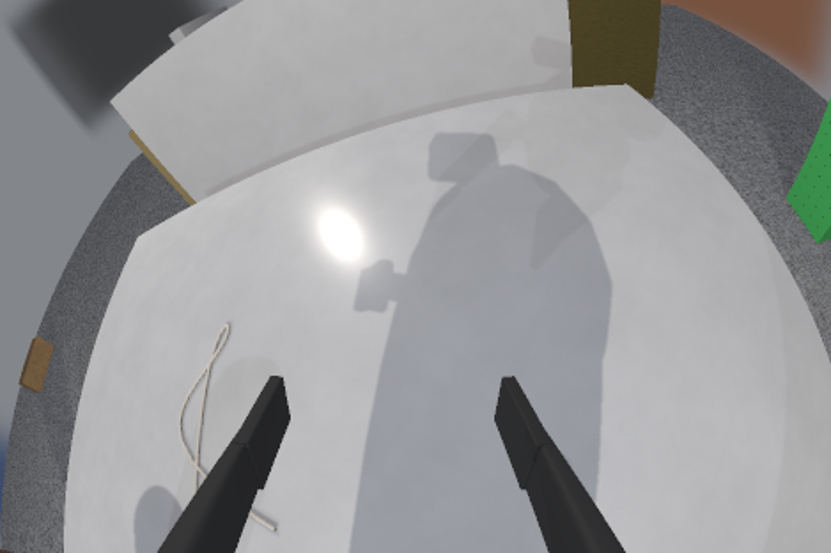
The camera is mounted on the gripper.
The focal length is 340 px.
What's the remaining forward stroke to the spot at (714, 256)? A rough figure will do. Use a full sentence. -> In the gripper's forward direction, the gap from the tips to the spot at (714, 256) measures 6 centimetres.
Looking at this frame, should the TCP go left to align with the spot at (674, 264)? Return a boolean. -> False
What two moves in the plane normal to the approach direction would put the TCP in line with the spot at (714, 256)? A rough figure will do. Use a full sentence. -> Aiming the tool tip at the spot at (714, 256) without moving forward requires 22 centimetres to the right and 5 centimetres up.
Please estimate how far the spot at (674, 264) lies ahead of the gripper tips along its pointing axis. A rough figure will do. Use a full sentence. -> Measured along the approach axis, the fingertips are short of the spot at (674, 264) by 7 centimetres.
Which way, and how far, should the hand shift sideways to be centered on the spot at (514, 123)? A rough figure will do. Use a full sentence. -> Laterally, the spot at (514, 123) lies away from the gripper tips by 12 centimetres to the right.
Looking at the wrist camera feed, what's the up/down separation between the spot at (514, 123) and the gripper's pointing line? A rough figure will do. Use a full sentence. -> Relative to where the jaws point in the wrist view, the spot at (514, 123) is 14 centimetres up.
